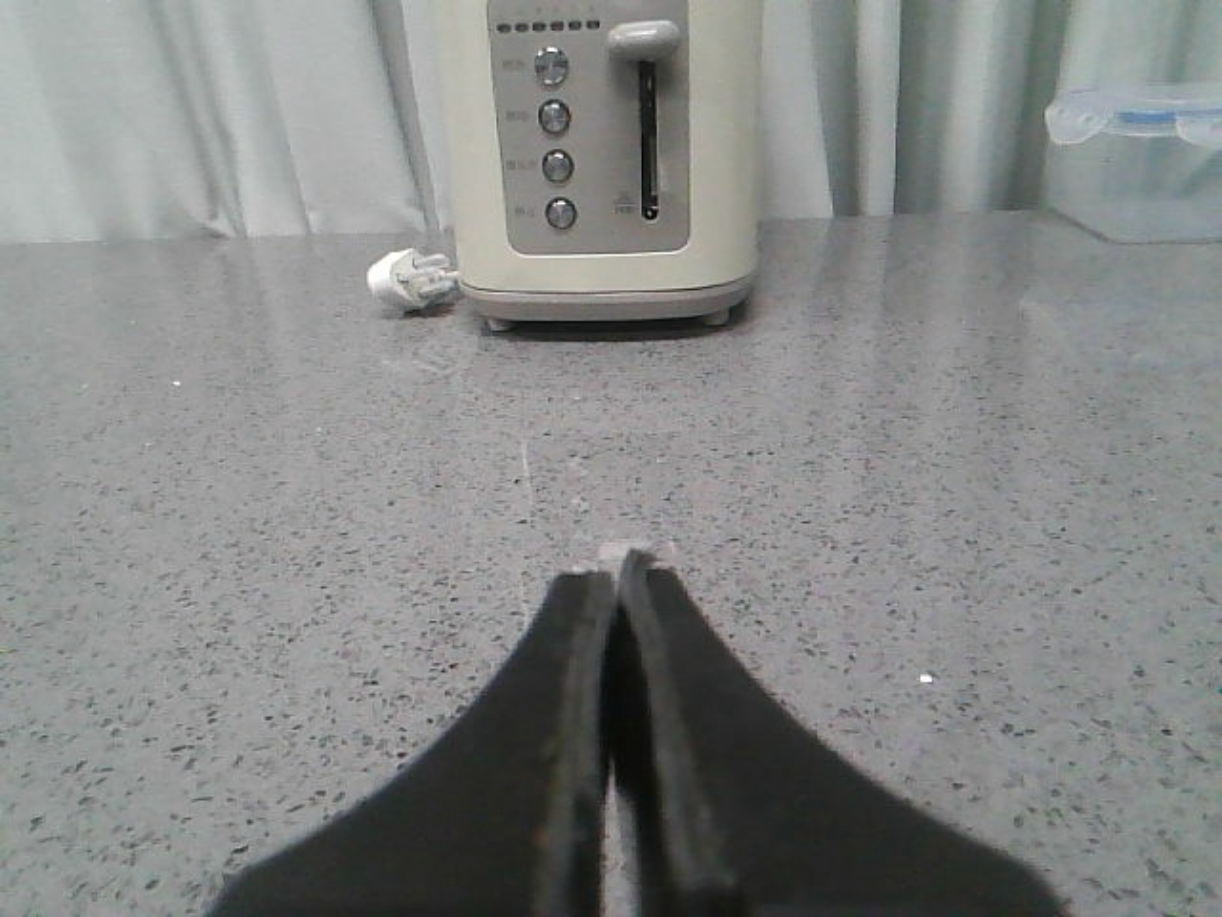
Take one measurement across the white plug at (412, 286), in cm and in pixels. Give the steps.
Real size: about 3.4 cm
Edges: (407, 249), (417, 313)
Size in pixels = sqrt((417 - 407)^2 + (313 - 249)^2) = 65 px
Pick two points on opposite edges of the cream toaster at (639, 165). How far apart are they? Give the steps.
Real size: about 14.0 cm
Edges: (449, 165), (757, 165)
Size in pixels = 757 - 449 = 308 px
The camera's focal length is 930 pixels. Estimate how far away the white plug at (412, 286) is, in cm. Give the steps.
Depth = focal length * real size / size in pixels = 930 * 3.4 / 65 = 48.6 cm
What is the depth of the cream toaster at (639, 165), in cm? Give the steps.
Depth = focal length * real size / size in pixels = 930 * 14.0 / 308 = 42.3 cm
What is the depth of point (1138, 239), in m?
0.558
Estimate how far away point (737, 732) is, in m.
0.080
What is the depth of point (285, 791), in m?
0.203
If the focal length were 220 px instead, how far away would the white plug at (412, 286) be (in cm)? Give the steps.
Depth = focal length * real size / size in pixels = 220 * 3.4 / 65 = 11.5 cm
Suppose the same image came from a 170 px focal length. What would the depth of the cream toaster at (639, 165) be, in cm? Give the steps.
Depth = focal length * real size / size in pixels = 170 * 14.0 / 308 = 7.7 cm
